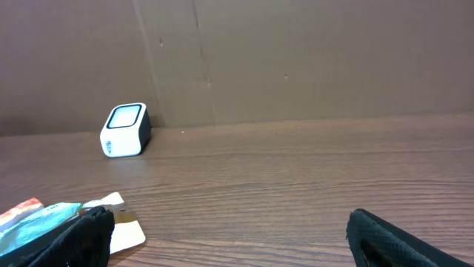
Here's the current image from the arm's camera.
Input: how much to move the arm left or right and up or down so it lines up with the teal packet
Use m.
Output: left: 0.252; down: 0.164
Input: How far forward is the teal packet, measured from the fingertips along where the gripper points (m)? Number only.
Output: 0.161
